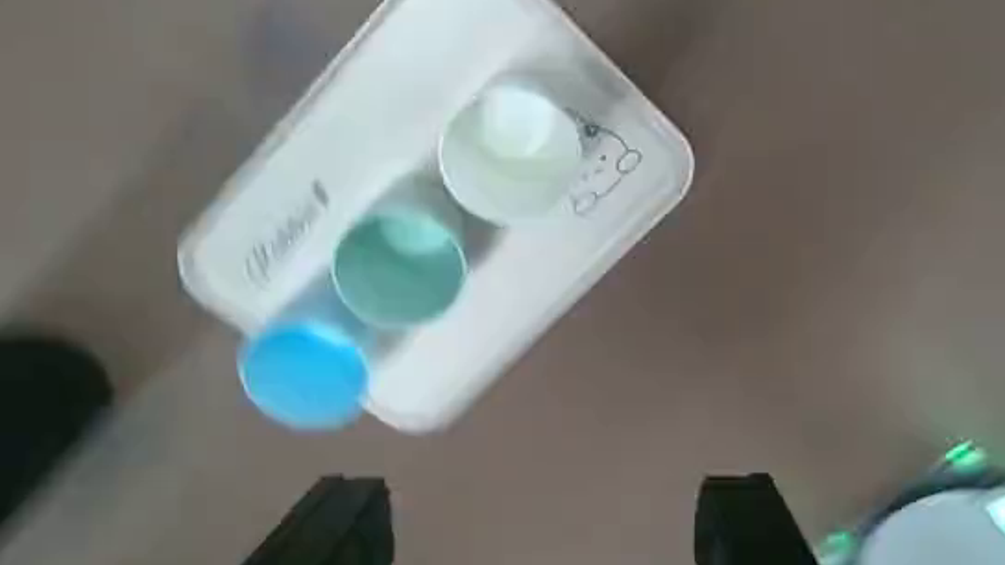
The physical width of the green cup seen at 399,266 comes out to 8.7 cm.
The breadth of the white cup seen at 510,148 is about 8.8 cm.
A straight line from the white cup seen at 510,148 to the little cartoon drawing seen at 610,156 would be 6.6 cm long.
